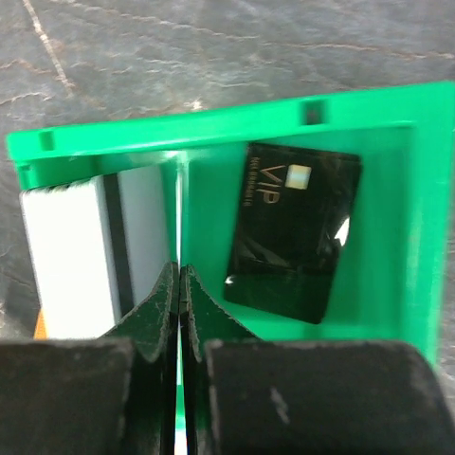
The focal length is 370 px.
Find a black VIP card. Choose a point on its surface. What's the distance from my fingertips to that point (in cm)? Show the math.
Where the fingertips would meet: pixel (178, 272), depth ≈ 14.9 cm
Black VIP card: pixel (298, 191), depth ≈ 17.8 cm
Forward = object depth − fingertip depth = 17.8 − 14.9 = 2.9 cm
Right of the fingertips ≈ 5.7 cm
Down from the fingertips ≈ -3.5 cm
Distance = √(forward² + right² + down²) = √(2.9² + 5.7² + (-3.5)²) = 7.3 cm
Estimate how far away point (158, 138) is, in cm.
13.0
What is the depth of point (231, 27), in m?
0.17
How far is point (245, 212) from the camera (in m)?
0.19
